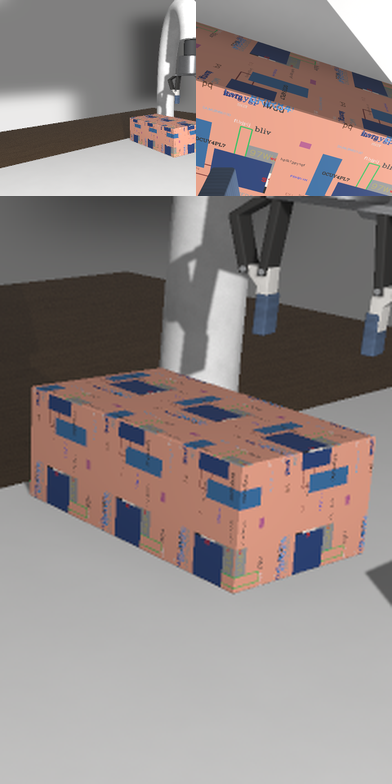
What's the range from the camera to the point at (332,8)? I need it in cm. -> 21.9 centimeters
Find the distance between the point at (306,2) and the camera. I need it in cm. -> 21.9 centimeters
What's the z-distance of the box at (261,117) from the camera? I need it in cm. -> 16.8 centimeters
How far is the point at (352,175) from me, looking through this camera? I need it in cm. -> 18.3 centimeters
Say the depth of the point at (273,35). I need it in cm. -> 23.5 centimeters
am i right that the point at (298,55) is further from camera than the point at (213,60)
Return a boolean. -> true
